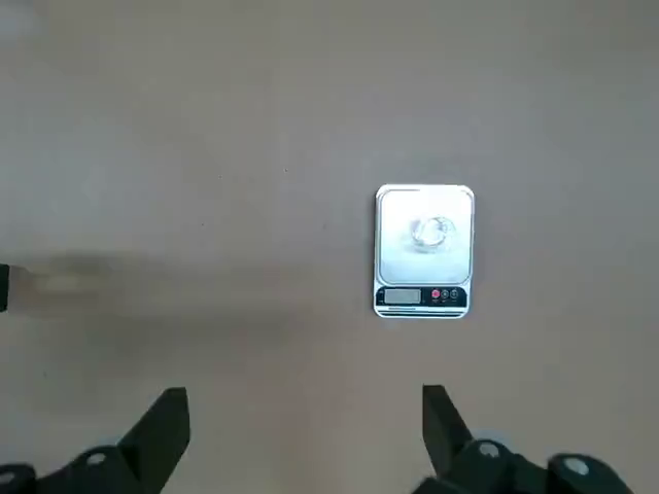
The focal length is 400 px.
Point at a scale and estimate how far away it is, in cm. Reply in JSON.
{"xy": [424, 221], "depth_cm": 58.5}
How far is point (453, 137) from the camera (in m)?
0.60
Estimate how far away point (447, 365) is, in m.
0.64
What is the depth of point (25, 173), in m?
0.62
